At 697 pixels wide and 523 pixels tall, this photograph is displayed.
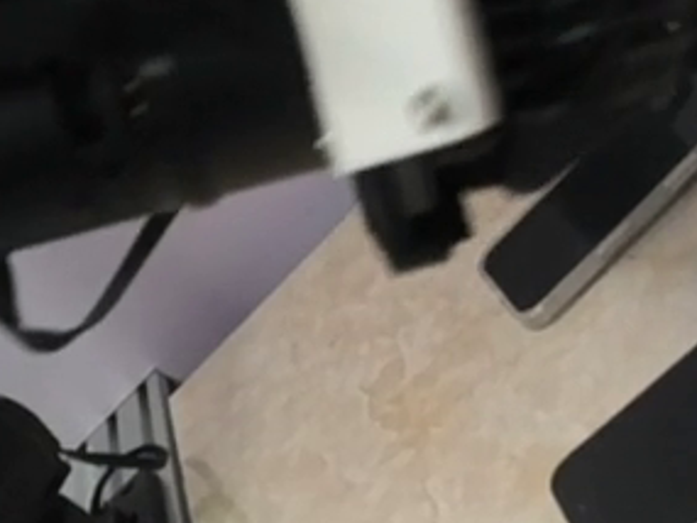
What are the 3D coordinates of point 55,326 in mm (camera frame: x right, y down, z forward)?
(-191, 42, 803)

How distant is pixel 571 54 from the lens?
171mm

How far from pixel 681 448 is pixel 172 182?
22.5 cm

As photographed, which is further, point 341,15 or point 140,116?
point 140,116

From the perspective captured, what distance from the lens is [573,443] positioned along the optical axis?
1.532ft

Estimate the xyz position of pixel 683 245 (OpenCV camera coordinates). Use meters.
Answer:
(0.135, -0.006, 0.495)

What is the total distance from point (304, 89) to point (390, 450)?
0.330 m

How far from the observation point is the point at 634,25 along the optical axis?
17.4 centimetres

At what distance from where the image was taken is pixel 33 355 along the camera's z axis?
807mm

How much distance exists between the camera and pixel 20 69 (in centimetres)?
24.3

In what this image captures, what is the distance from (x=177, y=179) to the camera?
0.845 feet

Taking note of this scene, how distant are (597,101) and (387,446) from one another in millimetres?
399

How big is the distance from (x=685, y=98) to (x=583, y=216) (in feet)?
0.230

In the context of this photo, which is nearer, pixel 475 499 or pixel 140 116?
pixel 140 116

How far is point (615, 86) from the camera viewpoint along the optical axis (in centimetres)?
17.5

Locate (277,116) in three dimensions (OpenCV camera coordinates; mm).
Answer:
(-14, -30, 252)

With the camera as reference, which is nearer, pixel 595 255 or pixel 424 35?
pixel 424 35

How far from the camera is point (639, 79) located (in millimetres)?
176

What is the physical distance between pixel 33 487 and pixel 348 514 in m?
0.148

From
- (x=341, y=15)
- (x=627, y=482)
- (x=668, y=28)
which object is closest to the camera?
(x=668, y=28)

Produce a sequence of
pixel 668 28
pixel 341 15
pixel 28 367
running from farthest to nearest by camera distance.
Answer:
pixel 28 367 > pixel 341 15 > pixel 668 28

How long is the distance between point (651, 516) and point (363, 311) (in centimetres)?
28.8

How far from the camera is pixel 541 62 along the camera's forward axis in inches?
6.86
